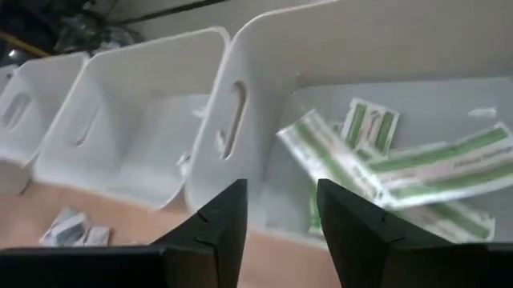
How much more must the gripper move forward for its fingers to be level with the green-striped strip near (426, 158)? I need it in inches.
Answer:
2.2 in
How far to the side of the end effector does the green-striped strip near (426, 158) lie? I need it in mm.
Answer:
Right: 96 mm
